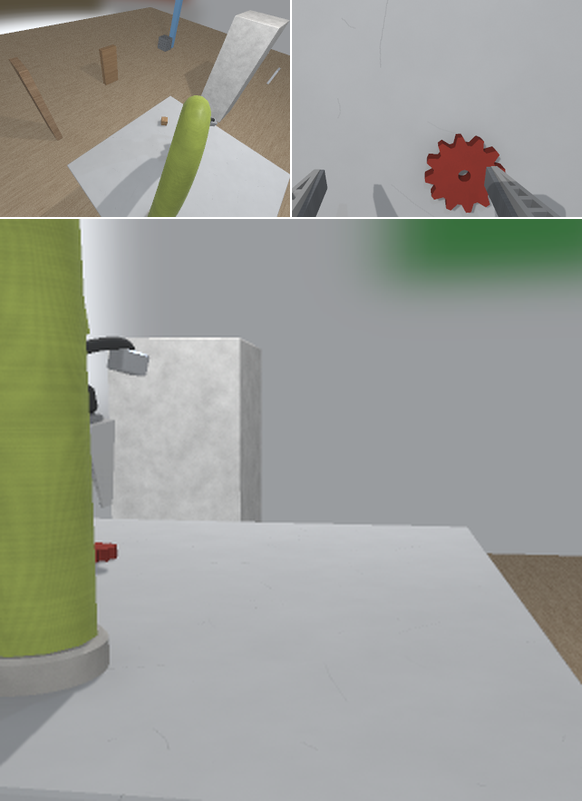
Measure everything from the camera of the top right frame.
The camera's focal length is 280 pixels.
| the gear @ [457, 161] camera distance | 7.2 in |
| lens-to-surface at [355, 154] distance | 7.6 in |
| sensor-to-surface at [328, 20] distance | 7.2 in |
